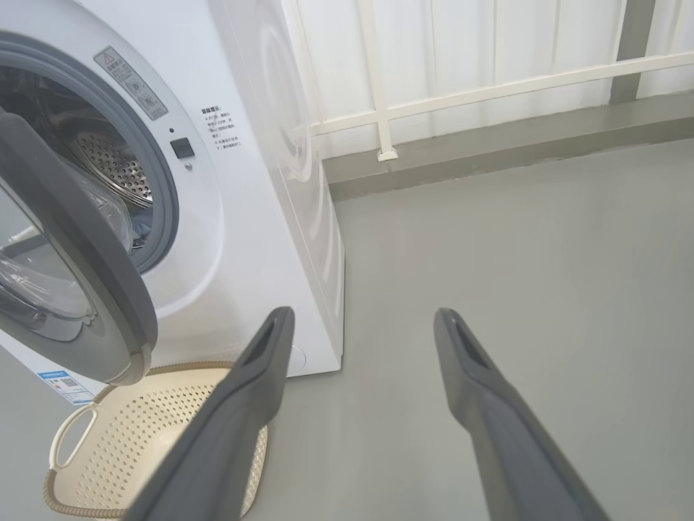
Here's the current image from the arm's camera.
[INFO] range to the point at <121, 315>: 330 millimetres.
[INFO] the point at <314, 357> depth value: 644 millimetres.
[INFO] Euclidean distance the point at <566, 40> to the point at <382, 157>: 695 millimetres.
